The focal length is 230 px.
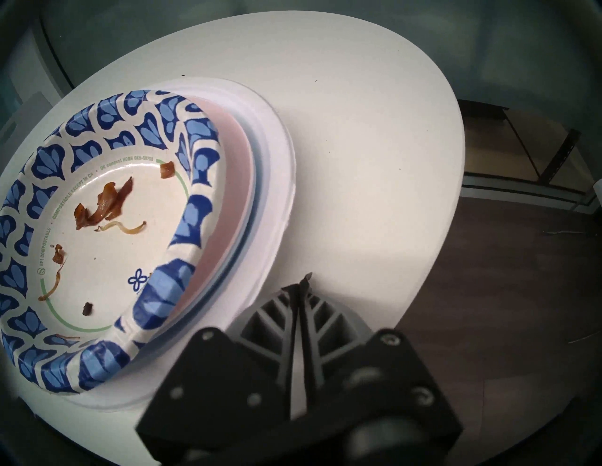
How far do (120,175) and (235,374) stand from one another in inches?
8.10

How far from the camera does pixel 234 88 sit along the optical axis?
0.598 ft

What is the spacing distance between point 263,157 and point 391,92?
16.8 cm

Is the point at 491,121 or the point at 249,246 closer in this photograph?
the point at 249,246

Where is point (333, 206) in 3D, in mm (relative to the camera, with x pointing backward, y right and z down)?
(-152, 24, -15)

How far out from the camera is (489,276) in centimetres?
79.0

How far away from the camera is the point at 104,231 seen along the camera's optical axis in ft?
0.536

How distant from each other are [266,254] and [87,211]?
18.1 cm

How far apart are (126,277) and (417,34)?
853 millimetres

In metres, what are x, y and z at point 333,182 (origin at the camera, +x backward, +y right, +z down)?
(-0.163, 0.025, -0.032)

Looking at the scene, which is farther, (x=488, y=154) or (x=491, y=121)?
(x=491, y=121)

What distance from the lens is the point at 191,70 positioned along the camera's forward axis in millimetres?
322

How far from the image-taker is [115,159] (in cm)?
18.1

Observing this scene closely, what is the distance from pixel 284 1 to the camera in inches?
21.60

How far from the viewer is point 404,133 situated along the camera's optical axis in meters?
0.182

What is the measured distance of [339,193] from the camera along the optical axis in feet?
0.516

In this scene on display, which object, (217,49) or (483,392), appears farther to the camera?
(483,392)
